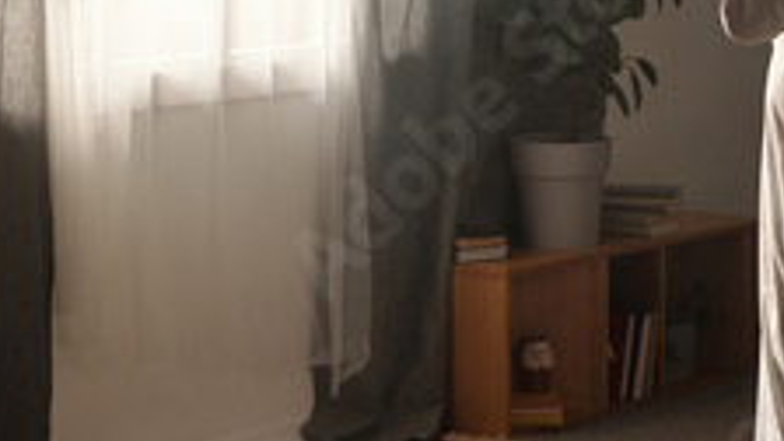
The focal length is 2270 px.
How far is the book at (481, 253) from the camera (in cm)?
539.8
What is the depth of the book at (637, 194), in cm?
580.9
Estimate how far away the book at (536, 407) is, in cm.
539.1
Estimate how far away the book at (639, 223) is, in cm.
575.0
